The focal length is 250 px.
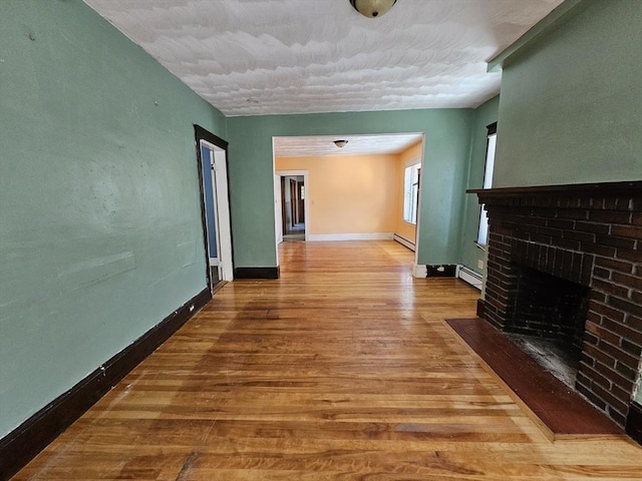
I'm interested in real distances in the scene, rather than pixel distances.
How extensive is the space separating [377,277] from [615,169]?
9.52 feet

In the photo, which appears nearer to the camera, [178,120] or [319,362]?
[319,362]

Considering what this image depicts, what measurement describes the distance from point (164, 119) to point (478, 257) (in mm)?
3998

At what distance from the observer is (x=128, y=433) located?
1362mm

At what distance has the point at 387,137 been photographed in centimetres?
494

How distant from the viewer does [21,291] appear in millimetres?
1208

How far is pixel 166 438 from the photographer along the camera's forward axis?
1328 millimetres

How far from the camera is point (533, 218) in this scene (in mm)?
1925

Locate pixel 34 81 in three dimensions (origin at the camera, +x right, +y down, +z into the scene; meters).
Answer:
(-1.43, -0.80, 1.27)

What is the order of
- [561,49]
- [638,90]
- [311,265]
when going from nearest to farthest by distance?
[638,90], [561,49], [311,265]

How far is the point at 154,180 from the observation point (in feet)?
7.10

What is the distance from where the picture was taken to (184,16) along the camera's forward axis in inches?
65.6

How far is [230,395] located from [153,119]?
2253 millimetres

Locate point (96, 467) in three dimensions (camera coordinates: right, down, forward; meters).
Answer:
(-1.05, 1.06, 1.19)

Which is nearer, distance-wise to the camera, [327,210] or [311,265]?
[311,265]

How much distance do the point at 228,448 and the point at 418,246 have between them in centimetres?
347

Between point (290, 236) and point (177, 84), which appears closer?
point (177, 84)

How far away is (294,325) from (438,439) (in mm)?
1505

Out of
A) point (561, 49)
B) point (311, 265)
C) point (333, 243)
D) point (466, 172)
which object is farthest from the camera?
point (333, 243)

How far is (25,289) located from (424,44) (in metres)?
2.98

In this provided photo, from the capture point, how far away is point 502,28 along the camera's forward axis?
6.08 ft

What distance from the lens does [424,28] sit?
6.03 ft

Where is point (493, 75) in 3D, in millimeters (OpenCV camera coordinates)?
(1752, -1681, 2592)
